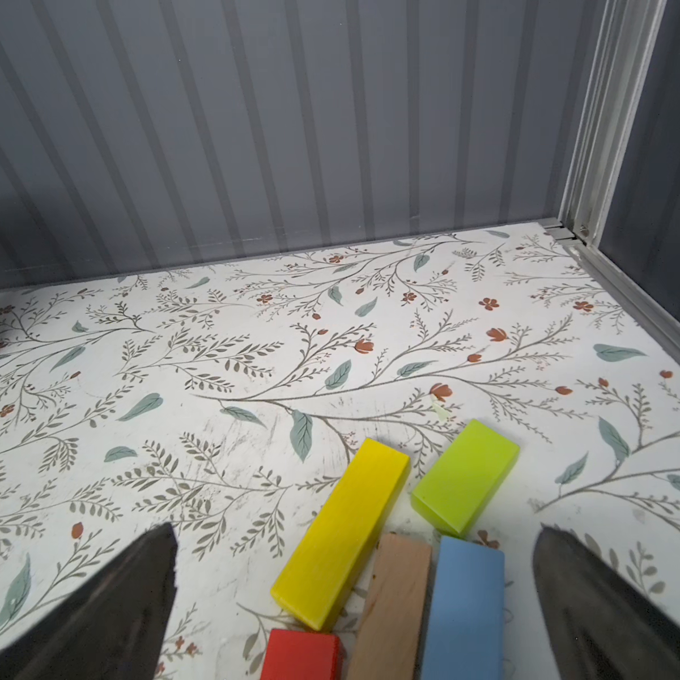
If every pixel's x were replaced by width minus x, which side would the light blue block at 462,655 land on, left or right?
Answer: left
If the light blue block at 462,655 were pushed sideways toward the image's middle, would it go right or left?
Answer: left
